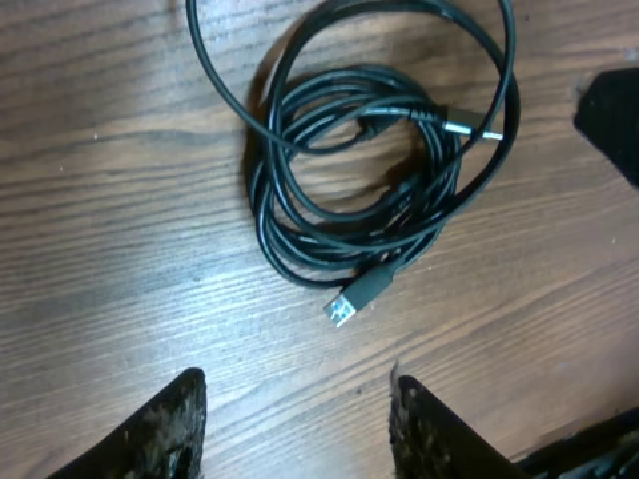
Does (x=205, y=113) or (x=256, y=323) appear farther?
(x=256, y=323)

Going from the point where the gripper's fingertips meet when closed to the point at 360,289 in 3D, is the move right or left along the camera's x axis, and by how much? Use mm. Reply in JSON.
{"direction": "right", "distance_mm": 27}

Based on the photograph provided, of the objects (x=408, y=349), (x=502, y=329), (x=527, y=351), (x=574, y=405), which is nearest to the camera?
(x=408, y=349)

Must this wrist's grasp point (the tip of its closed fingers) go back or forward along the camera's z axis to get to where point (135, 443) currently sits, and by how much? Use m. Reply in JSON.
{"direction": "back", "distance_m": 0.035}

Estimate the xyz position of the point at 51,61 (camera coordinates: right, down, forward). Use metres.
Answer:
(-0.100, -0.066, 0.156)

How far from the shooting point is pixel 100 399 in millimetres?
226

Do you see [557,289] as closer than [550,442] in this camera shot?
Yes

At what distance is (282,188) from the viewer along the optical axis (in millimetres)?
200

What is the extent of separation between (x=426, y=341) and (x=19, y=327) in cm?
23.8

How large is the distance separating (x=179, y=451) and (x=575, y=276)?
329 mm

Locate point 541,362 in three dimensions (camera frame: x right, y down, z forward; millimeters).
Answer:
(182, 101, 359)

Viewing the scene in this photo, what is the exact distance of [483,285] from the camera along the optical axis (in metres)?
0.294

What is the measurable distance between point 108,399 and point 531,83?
0.286 metres

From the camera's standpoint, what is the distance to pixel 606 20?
0.237 meters

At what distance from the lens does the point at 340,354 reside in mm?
274

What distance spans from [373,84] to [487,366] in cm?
24.1

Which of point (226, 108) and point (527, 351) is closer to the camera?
point (226, 108)

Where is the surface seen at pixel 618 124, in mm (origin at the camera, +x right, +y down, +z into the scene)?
(71, -27, 104)

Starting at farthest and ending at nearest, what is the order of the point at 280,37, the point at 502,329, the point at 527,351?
1. the point at 527,351
2. the point at 502,329
3. the point at 280,37

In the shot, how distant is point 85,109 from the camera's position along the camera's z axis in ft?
0.548

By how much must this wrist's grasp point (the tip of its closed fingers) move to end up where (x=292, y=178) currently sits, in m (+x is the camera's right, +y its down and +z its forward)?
(-0.008, -0.062, 0.102)

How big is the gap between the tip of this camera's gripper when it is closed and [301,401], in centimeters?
19.8

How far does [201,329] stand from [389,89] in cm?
15.4

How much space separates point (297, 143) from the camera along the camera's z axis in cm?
19.6

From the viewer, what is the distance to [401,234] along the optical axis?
224mm

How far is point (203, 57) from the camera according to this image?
0.548ft

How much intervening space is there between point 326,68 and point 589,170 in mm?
194
